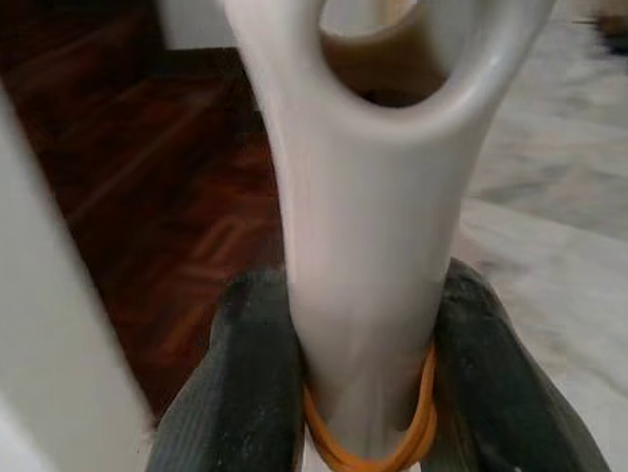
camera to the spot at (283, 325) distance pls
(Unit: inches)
Approx. 3 inches
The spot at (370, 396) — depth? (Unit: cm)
Approx. 7 centimeters
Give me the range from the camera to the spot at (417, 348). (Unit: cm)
Approx. 7 centimeters
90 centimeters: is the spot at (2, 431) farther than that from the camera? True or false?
False
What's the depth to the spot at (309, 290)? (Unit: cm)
Approx. 7 centimeters
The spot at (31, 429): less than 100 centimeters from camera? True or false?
True
